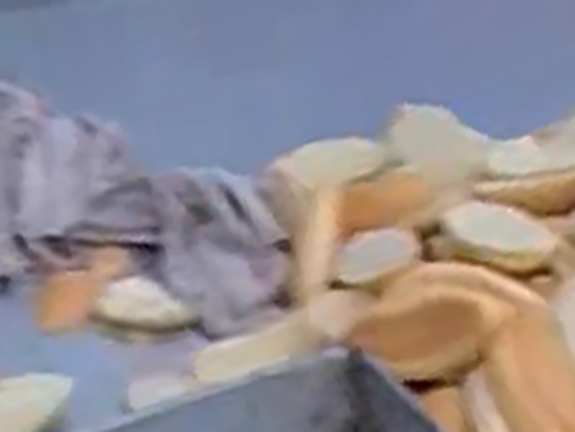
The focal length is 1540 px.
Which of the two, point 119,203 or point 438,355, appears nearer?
point 438,355

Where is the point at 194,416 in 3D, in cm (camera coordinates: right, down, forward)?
(-4.2, 9.0, 70.0)

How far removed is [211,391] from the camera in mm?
709

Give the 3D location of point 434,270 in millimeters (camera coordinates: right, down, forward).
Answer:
(74, 27, 775)

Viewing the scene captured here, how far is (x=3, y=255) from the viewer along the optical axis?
87.5 centimetres

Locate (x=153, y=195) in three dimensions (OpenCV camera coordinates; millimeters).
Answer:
(-76, -12, 889)

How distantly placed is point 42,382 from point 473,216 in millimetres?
236

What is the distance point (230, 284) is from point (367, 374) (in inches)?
5.56

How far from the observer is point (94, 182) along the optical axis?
92.4 centimetres

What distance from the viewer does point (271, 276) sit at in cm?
82.1

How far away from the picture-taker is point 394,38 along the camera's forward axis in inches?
52.52

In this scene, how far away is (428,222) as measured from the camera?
0.835 m

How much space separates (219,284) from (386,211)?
101 millimetres

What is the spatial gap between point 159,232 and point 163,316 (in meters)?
0.062

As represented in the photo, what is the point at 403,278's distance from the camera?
2.523 feet

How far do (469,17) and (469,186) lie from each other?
21.48 inches

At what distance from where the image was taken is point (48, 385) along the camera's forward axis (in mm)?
767

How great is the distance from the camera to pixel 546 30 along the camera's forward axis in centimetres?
136.6

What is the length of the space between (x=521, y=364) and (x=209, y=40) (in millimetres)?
645
